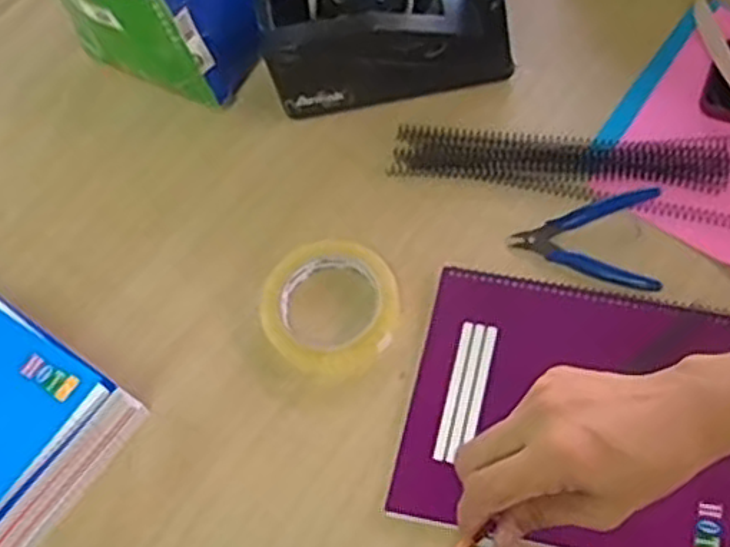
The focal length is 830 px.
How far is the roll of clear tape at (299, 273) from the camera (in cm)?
64.7
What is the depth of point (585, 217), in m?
0.660
